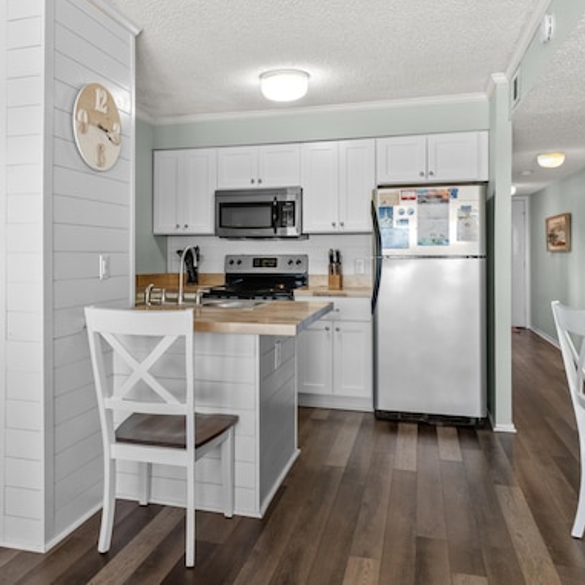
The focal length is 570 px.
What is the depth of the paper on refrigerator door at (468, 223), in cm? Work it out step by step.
Opposite edges: (468, 204), (468, 242)
Physical span ≈ 26.3 cm
Span in pixels = 242 − 204 = 38 px
Distance from the camera = focal length × physical span ÷ span in pixels = 570 × 26.3 ÷ 38 = 394.5 cm
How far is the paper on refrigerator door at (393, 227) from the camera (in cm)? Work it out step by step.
Opposite edges: (391, 205), (396, 250)
Physical span ≈ 32.2 cm
Span in pixels = √((396 − 391)² + (250 − 205)²) = 45 px
Distance from the camera = focal length × physical span ÷ span in pixels = 570 × 32.2 ÷ 45 = 407.9 cm
